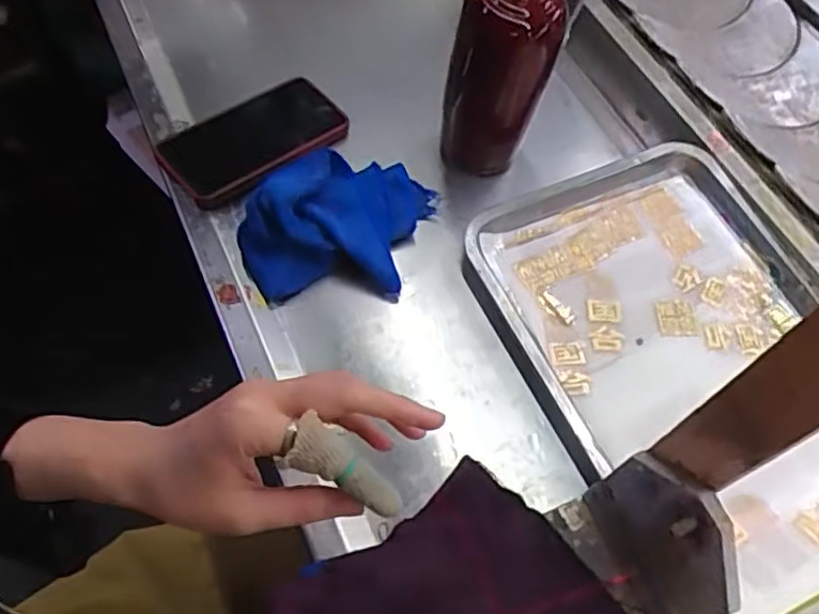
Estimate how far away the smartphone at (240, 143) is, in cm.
62.6
